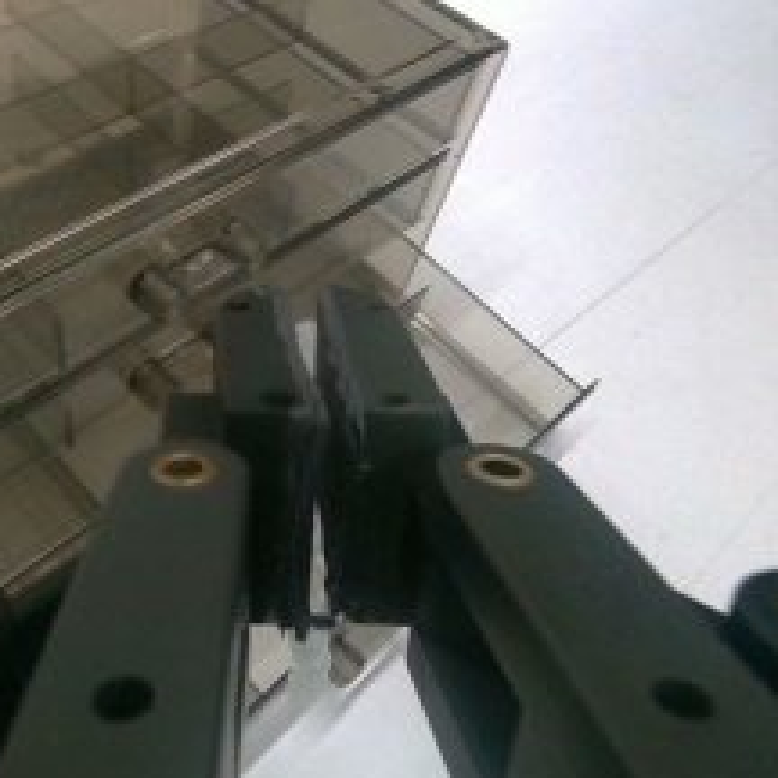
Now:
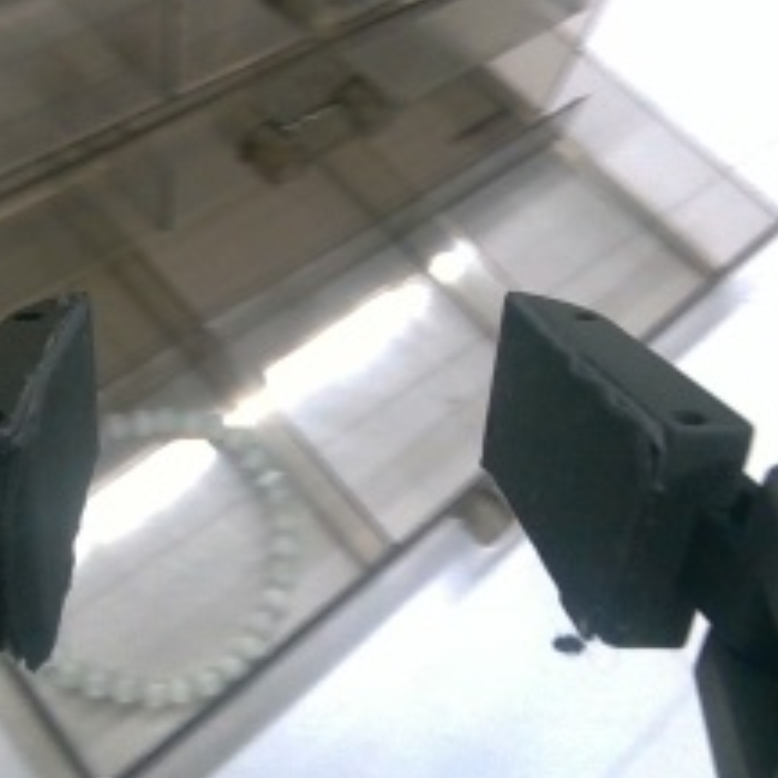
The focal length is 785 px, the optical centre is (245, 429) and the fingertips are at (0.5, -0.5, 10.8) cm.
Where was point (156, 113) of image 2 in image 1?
[60, 374]
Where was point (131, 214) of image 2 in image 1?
[50, 436]
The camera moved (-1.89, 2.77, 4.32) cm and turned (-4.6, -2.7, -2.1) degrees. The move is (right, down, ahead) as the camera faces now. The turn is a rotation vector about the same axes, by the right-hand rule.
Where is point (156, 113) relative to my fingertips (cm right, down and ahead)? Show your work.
Match in image 1: (60, 374)
Lens distortion: small
Without the rotation = (60, 374) rotated by (4.6, 2.7, 2.1) degrees = (100, 305)
Shift in y = 305 - 113 = 192 px
Pixels from centre = 305 - 429 = -124 px
Depth = (focal length · move down - pixels from centre · move ahead) / shift = (785 · 2.77 - (-124) · 4.32) / 192 = (2174.45 - (-535.68)) / 192 = 2710.13 / 192 = 14.1 cm
Right of the camera = (x - centre x) · depth / focal length = (156 - 245) · 14.1 / 785 = -1.6 cm
Down from the camera = (y - centre y) · depth / focal length = (113 - 429) · 14.1 / 785 = -5.7 cm
Offset = (right, down, depth) - fingertips = (-1.6, -5.7, 14.1) - (0.5, -0.5, 10.8) = (-2.1, -5.2, 3.3) cm
Between the fingers? no
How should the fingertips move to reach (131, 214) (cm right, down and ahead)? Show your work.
Match in image 1: (50, 436)
Lens distortion: small
Without the rotation = (50, 436) rotated by (4.6, 2.7, 2.1) degrees = (89, 367)
Shift in y = 367 - 214 = 153 px
Pixels from centre = 367 - 429 = -62 px
Depth = (focal length · move down - pixels from centre · move ahead) / shift = (785 · 2.77 - (-62) · 4.32) / 153 = (2174.45 - (-267.84)) / 153 = 2442.29 / 153 = 16.0 cm
Right of the camera = (x - centre x) · depth / focal length = (131 - 245) · 16.0 / 785 = -2.3 cm
Down from the camera = (y - centre y) · depth / focal length = (214 - 429) · 16.0 / 785 = -4.4 cm
Offset = (right, down, depth) - fingertips = (-2.3, -4.4, 16.0) - (0.5, -0.5, 10.8) = (-2.8, -3.9, 5.2) cm
Between the fingers? no
